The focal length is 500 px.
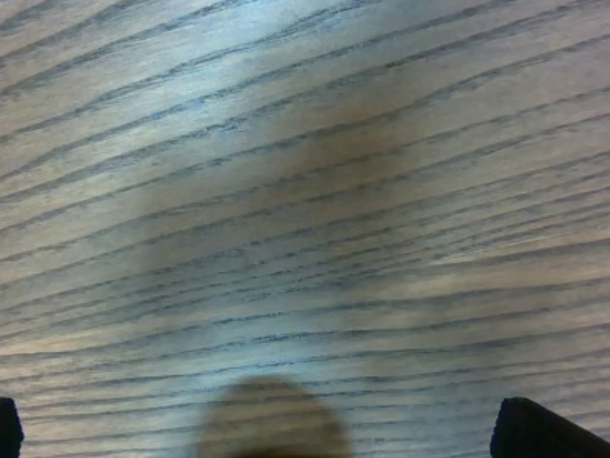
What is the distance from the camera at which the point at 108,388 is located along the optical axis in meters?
0.166

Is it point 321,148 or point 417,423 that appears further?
point 417,423

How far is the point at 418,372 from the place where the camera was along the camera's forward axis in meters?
0.166

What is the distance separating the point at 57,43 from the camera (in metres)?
0.134

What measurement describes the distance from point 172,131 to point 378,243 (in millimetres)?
69

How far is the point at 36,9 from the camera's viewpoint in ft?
0.431

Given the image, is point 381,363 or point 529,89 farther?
point 381,363

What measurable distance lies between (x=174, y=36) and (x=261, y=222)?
5.8 centimetres

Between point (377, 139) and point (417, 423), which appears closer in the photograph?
point (377, 139)

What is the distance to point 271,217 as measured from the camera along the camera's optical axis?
0.492 ft

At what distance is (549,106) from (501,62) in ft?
0.060

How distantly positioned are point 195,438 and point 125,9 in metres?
0.141

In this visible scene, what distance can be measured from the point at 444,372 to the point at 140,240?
107mm

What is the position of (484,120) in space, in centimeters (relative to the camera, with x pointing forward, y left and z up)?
(14.4, -4.9, 3.0)

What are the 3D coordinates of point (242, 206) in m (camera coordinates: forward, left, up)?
(0.149, 0.019, 0.007)

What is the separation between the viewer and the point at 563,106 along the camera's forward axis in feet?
0.470

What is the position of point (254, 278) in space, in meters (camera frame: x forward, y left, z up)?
(0.156, 0.016, -0.016)

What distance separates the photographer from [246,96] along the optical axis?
0.140 meters

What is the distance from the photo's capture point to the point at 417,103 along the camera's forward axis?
142mm

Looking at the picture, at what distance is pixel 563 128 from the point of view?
0.145m

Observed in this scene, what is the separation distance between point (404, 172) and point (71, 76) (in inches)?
3.91
